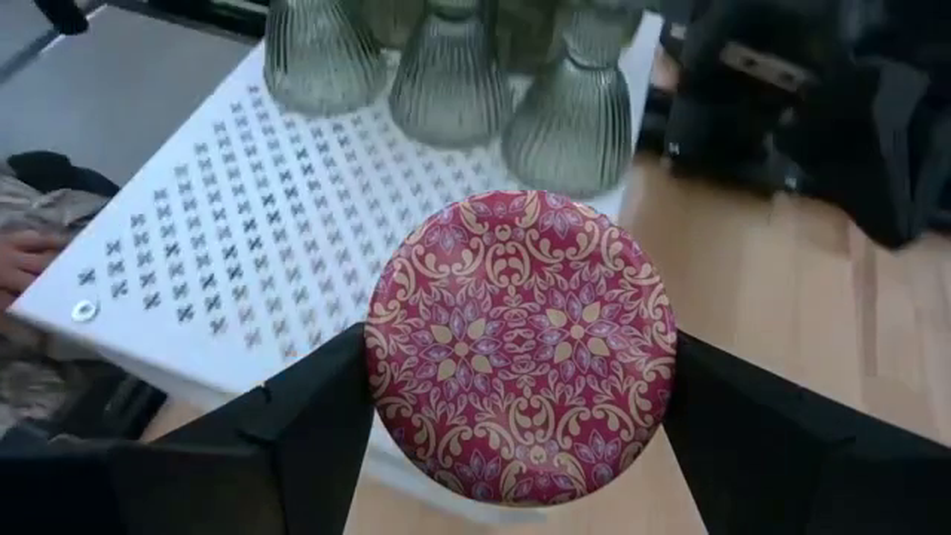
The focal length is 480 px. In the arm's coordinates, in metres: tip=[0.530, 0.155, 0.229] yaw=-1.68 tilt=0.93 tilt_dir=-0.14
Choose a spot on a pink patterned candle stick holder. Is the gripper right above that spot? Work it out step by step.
Pink patterned candle stick holder: pixel (520, 349)
Spot straight below the gripper: (520, 347)
Offset right in the image ~ -0.001 m
Offset up in the image ~ -0.007 m
Image right, in the arm's axes = (cos(yaw), sin(yaw)) = (cos(-1.68), sin(-1.68)) = (-0.109, -0.994)
Image up, in the arm's axes = (-sin(yaw), cos(yaw)) = (0.994, -0.109)
Move = offset right * image right + offset up * image up = -0.001 * (-0.109, -0.994) + (-0.007) * (0.994, -0.109) = (-0.007, 0.002) m
Goal = tip + move = (0.530, 0.155) + (-0.007, 0.002) = (0.523, 0.157) m
Distance to move = sqrt((-0.007)**2 + 0.002**2) = 0.007 m
Lined up (within 0.02 m)? 0.007 < 0.02, so yes
